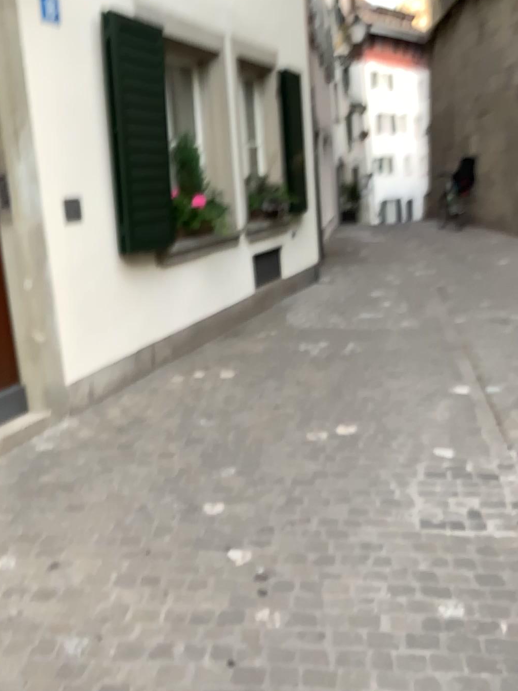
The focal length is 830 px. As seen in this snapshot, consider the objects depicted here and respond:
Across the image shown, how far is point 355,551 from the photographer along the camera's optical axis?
3.17m

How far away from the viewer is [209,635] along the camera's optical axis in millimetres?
2616

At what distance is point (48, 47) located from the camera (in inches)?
193

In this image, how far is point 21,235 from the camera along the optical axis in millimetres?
4613

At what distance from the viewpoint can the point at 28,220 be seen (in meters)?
4.63

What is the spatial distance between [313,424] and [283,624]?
208cm

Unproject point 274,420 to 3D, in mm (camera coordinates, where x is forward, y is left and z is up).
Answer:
(4778, -93, -435)

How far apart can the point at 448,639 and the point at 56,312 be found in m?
3.15

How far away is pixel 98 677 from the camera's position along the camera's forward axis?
2.41 meters

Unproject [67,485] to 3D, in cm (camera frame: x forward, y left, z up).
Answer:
(390, 91, -67)

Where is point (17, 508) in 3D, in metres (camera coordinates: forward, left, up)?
(3.65, 1.08, -0.73)

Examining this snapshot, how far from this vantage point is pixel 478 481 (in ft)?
12.4

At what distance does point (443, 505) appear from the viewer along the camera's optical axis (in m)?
3.55

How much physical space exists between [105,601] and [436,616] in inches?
44.2

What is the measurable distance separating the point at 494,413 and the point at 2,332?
2824mm

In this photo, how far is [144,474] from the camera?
13.2ft
